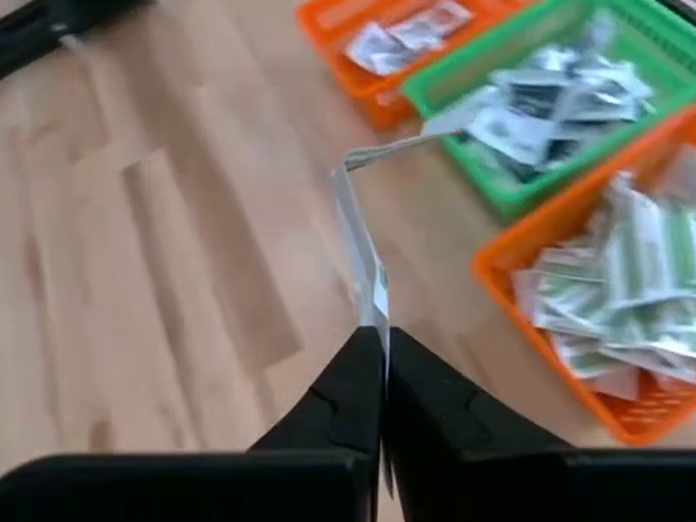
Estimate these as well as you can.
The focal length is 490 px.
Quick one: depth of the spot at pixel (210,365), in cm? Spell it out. thirty-three centimetres
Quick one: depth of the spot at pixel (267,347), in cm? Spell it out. thirty-two centimetres
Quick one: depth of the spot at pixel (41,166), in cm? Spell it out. forty-five centimetres
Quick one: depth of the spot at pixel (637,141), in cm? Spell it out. twenty-six centimetres
